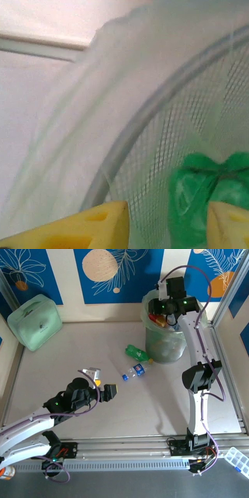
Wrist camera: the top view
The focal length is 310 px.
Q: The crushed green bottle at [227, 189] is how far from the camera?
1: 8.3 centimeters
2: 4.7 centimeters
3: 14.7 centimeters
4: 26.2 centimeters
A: 3
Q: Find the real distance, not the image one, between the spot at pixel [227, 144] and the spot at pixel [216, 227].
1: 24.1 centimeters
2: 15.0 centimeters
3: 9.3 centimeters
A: 3
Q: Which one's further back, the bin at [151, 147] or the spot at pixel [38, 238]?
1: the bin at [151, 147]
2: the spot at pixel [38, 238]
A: 1
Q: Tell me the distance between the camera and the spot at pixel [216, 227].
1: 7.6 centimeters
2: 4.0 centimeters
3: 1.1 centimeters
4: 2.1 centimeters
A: 1
